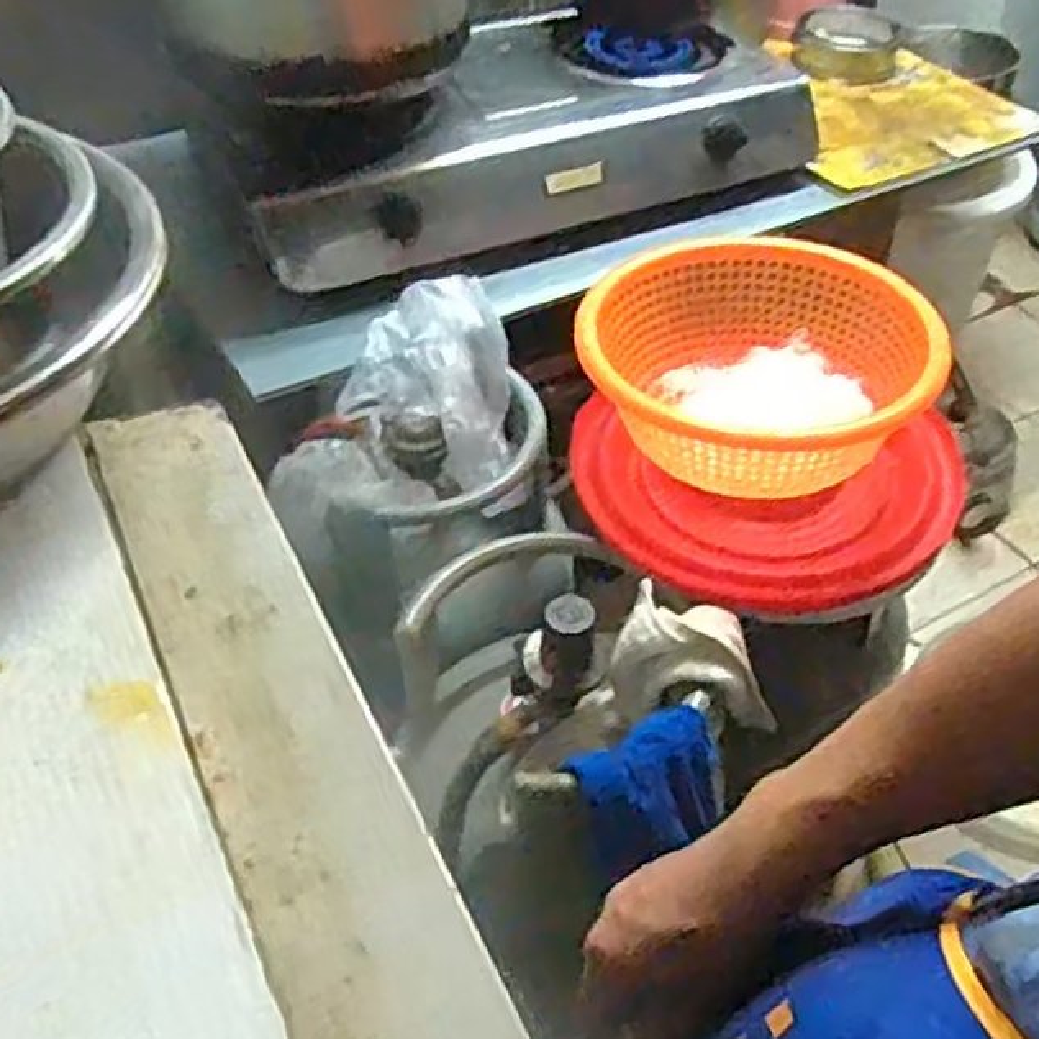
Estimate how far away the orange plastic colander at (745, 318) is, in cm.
102.5
